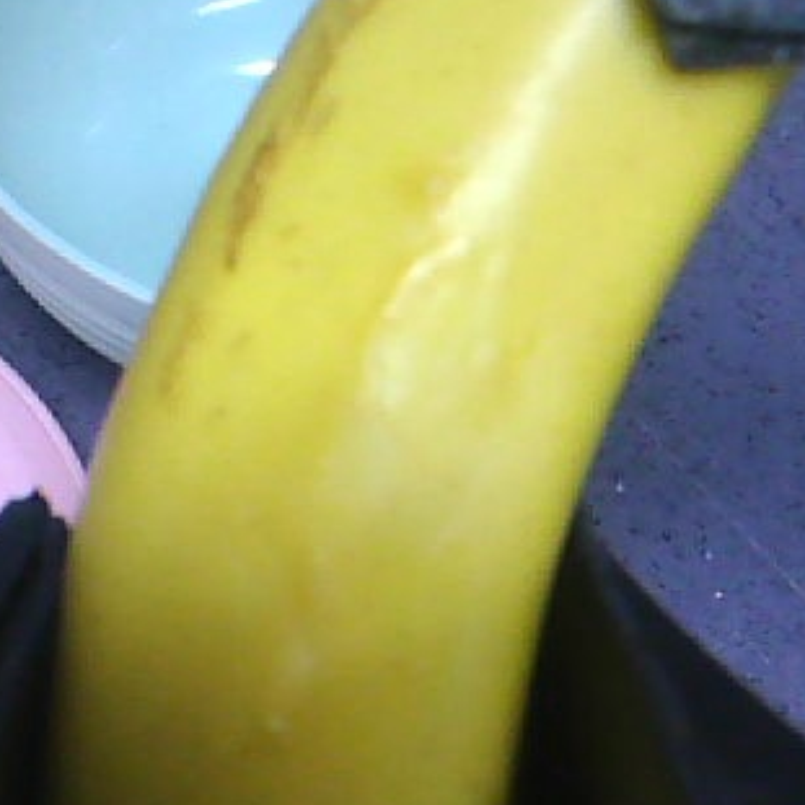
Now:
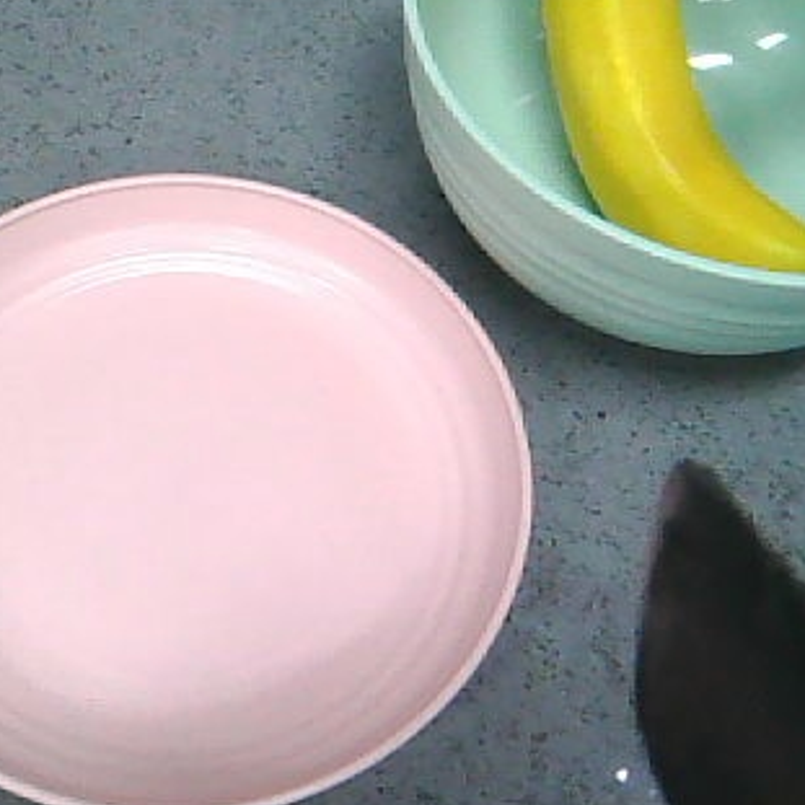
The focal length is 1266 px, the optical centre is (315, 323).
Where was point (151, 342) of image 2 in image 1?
out of view
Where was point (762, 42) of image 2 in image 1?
hidden
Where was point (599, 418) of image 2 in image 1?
hidden
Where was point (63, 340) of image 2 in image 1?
out of view
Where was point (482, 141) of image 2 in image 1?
out of view
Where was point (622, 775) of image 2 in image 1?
out of view
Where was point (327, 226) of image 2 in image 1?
out of view
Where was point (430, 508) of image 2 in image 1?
out of view
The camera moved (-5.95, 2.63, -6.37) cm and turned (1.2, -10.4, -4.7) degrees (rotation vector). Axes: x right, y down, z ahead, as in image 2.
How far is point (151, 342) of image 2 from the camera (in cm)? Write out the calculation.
Same point in image 1: out of view, so can't triangulate
Depth ≈ 39.5 cm
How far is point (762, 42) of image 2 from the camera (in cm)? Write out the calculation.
Same point in image 1: hidden, so can't triangulate
Depth ≈ 45.9 cm
